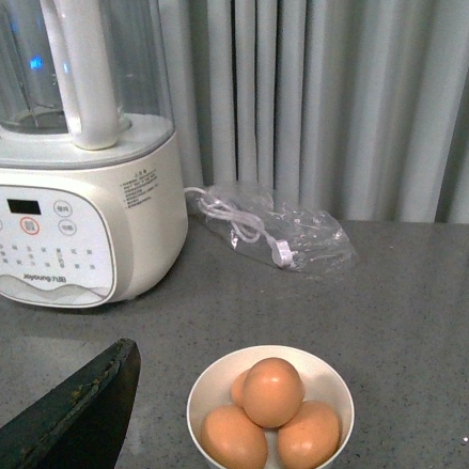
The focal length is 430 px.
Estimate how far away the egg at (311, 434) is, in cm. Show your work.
Physical span ≈ 4.9 cm
Opposite edges: (283, 463), (334, 412)
Span in the image = √((334 − 283)² + (463 − 412)²) = 72 px
Distance = focal length × physical span / span in the image = 430 × 4.9 / 72 = 29.3 cm
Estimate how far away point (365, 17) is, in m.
0.543
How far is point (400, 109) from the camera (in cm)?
61.1
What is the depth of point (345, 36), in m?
0.558
